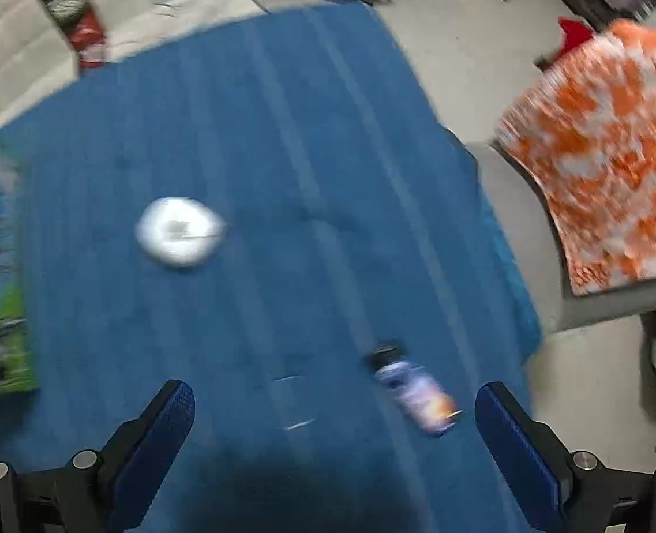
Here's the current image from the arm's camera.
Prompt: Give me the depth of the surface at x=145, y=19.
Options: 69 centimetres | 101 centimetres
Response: 69 centimetres

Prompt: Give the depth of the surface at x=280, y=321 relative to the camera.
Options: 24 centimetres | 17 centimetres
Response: 24 centimetres

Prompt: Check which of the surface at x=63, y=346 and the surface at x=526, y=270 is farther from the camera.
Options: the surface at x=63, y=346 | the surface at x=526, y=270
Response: the surface at x=526, y=270

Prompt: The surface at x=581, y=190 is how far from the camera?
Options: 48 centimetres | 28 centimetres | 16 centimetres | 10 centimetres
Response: 48 centimetres

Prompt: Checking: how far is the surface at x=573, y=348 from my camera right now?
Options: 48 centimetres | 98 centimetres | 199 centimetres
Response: 98 centimetres

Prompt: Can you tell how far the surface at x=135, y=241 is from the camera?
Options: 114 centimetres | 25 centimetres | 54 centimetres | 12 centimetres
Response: 25 centimetres

